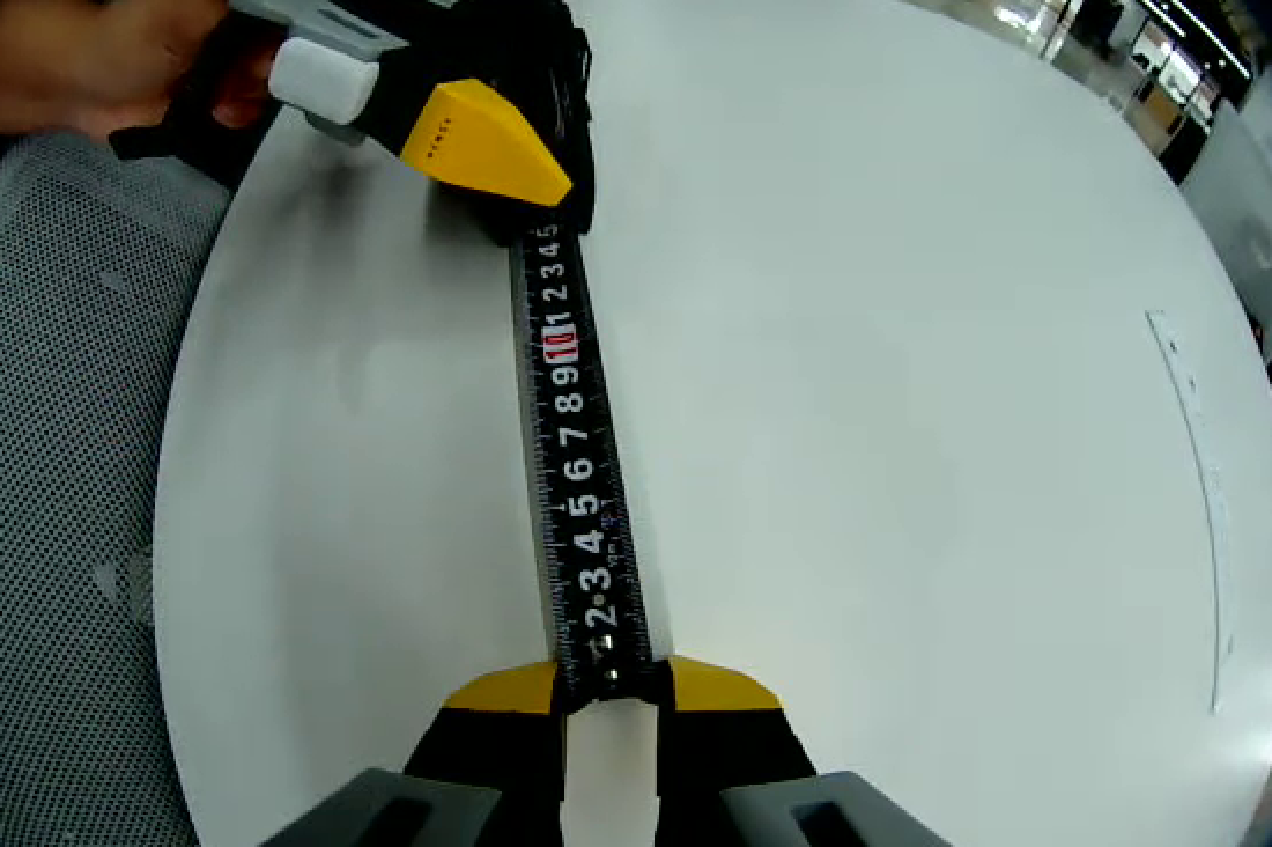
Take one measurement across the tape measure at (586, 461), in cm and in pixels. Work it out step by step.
Real size ≈ 2.3 cm
Opposite edges: (530, 471), (617, 457)
Size in the image = √((617 − 530)² + (471 − 457)²) = 88 px
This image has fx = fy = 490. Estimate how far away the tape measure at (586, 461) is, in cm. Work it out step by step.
Distance from the camera = focal length × real size ÷ size in the image = 490 × 2.3 ÷ 88 = 12.8 cm
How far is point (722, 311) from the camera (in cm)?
16.1
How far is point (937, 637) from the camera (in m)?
0.122
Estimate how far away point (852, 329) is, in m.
0.157
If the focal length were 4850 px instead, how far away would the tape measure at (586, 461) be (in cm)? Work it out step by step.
Distance from the camera = focal length × real size ÷ size in the image = 4850 × 2.3 ÷ 88 = 126.8 cm
